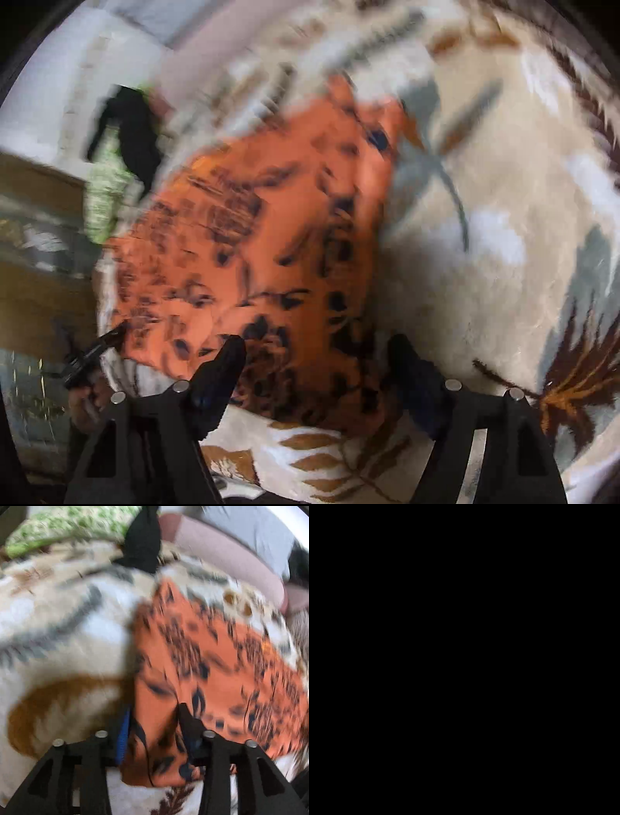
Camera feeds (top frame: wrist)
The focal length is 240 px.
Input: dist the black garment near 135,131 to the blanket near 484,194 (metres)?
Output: ~0.752 m
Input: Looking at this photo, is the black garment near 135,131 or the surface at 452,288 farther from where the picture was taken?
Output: I'd go with the black garment near 135,131.
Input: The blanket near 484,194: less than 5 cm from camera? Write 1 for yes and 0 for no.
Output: 0
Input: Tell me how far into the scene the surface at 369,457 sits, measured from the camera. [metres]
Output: Somewhere near 0.094 m.
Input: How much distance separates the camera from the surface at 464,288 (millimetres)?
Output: Its depth is about 91 mm.
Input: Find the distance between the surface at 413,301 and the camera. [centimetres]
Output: 10.4 cm from the camera.
